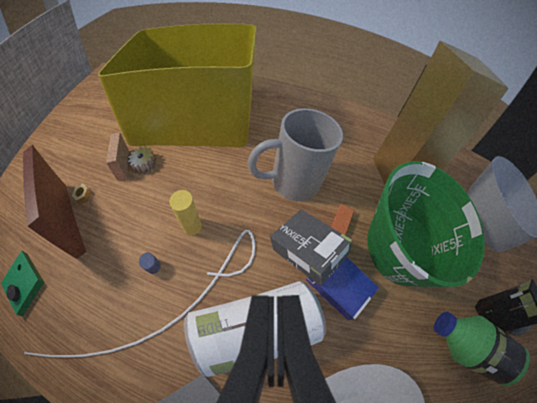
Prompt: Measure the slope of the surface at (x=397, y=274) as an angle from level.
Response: 76 deg

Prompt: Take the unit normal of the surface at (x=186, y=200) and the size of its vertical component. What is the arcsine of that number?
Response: 89 deg

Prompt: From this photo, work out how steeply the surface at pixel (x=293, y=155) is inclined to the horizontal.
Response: 90 deg

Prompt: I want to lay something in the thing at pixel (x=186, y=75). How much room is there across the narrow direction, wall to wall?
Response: 159 mm

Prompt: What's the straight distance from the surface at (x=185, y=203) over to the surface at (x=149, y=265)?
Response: 83 mm

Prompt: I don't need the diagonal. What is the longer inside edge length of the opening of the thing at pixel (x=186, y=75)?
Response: 204 mm

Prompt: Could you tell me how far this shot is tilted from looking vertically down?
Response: 31 deg

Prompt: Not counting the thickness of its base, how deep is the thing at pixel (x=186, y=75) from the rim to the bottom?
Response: 135 mm

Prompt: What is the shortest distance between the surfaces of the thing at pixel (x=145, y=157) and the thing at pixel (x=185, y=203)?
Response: 102 mm

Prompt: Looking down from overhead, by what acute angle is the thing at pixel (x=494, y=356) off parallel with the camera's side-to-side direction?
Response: 35 deg

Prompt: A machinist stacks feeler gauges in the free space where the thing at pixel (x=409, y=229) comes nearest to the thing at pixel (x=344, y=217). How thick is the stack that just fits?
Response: 27 mm

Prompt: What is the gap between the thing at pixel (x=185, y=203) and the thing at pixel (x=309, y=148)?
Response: 76 mm

